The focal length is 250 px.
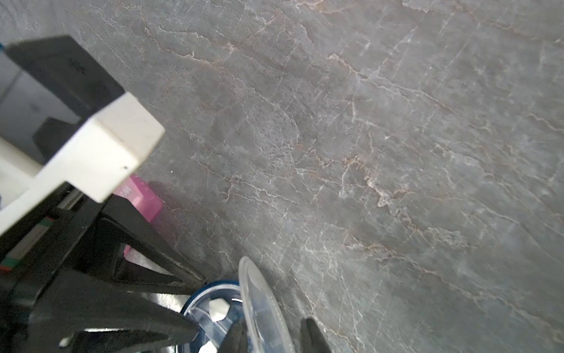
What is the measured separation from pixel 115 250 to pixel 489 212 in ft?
0.732

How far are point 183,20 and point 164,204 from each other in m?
0.172

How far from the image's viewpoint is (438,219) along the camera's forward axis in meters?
0.153

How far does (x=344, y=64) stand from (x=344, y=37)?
2.2cm

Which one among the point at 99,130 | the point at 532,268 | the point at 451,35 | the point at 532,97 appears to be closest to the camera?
the point at 99,130

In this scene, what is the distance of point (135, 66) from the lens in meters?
0.252

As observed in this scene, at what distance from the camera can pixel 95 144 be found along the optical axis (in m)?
0.082

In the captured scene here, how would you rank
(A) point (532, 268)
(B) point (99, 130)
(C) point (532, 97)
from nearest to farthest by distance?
1. (B) point (99, 130)
2. (A) point (532, 268)
3. (C) point (532, 97)

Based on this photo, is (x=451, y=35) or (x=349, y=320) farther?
(x=451, y=35)

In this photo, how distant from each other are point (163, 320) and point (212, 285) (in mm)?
37

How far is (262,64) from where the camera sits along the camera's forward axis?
21.3 centimetres

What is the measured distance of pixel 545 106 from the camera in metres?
0.155

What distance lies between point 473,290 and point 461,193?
0.052 metres

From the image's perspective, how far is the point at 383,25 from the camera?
194 millimetres

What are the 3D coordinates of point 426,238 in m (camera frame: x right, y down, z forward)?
(0.087, 0.035, 0.152)

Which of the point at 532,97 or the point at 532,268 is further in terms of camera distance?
the point at 532,97

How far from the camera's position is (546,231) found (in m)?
0.139

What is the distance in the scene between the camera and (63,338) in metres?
0.112

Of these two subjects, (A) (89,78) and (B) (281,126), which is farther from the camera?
(B) (281,126)

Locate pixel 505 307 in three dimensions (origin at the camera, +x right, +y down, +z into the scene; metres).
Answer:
(0.120, 0.066, 0.135)

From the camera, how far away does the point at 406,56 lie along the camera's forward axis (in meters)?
0.183

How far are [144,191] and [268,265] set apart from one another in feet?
0.412

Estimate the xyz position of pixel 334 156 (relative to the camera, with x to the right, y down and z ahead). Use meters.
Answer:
(0.037, -0.012, 0.179)
